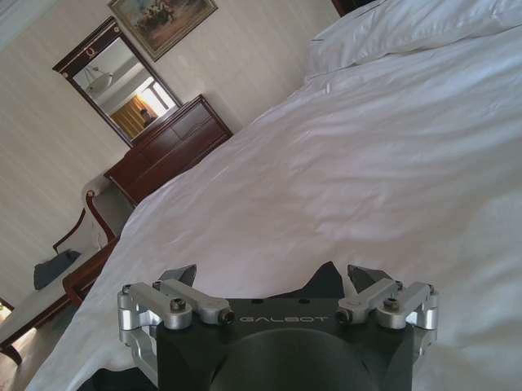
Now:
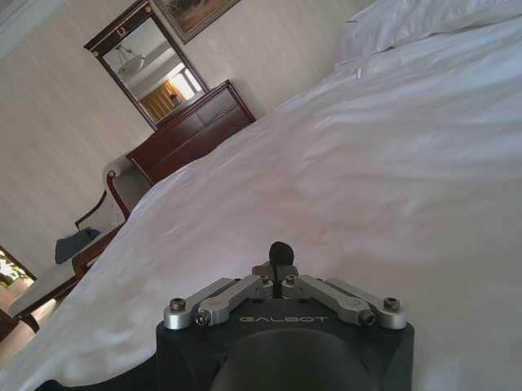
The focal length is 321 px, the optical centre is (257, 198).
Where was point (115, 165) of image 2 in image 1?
[93, 185]
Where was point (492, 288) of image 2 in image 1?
[435, 247]
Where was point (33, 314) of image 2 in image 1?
[13, 344]
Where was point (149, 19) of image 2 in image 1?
[118, 39]
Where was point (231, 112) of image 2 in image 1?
[206, 125]
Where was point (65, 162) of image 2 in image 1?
[39, 185]
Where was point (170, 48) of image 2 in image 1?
[137, 64]
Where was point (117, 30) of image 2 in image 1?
[86, 51]
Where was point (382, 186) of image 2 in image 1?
[358, 186]
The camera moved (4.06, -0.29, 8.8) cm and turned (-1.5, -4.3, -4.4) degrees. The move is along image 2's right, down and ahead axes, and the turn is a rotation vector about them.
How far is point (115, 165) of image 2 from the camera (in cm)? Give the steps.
Match in image 1: (93, 185)
Lens distortion: small
Without the rotation = (93, 185) rotated by (1.5, 4.3, 4.4) degrees = (124, 166)
Parallax in x = 124 - 115 = 9 px, too small to triangulate
Estimated depth ~ 272.2 cm
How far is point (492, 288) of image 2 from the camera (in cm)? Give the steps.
Match in image 1: (435, 247)
Lens distortion: small
Without the rotation = (435, 247) rotated by (1.5, 4.3, 4.4) degrees = (463, 255)
Parallax in y = 255 - 288 = -33 px
Pixels from centre = 255 - 198 = 57 px
Depth = (focal length * move down - pixels from centre * move ahead) / parallax = (321 * (-0.29) - 57 * 8.8) / (-33) = (-93.09 - 501.6) / (-33) = -594.69 / (-33) = 18.0 cm
